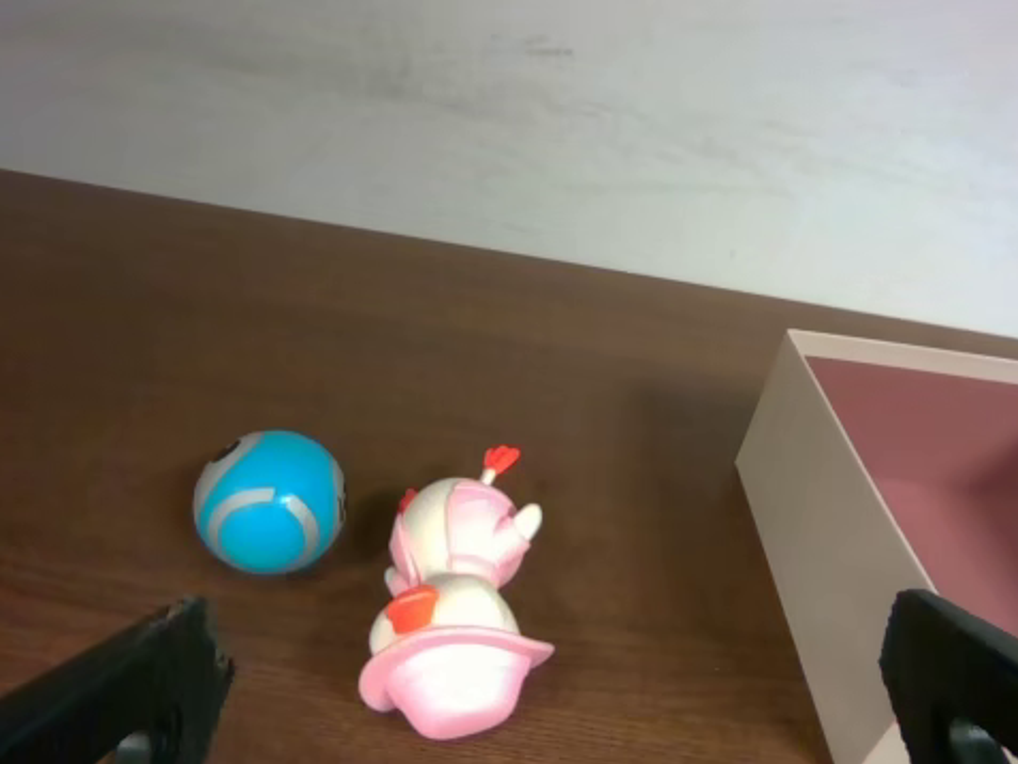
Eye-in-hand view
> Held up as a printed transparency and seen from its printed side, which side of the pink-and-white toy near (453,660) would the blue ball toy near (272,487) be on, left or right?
left
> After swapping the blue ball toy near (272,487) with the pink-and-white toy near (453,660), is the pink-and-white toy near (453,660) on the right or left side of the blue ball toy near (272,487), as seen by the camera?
left
